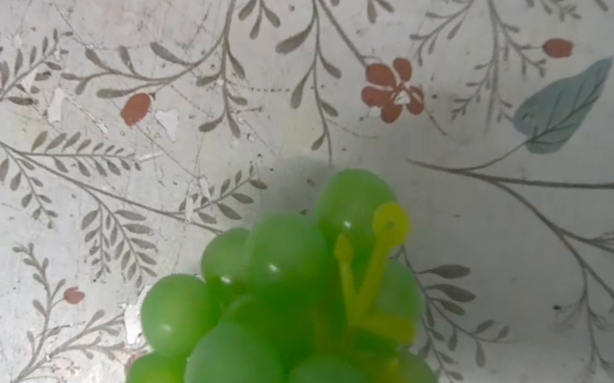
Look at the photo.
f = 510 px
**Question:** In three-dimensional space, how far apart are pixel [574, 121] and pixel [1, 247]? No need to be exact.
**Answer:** 183 millimetres

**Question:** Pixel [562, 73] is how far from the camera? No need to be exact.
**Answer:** 160 millimetres

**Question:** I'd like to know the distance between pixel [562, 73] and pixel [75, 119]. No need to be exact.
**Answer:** 150 millimetres

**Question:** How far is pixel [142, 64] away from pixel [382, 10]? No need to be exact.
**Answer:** 75 millimetres

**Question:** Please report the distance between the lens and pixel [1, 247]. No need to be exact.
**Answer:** 159 millimetres

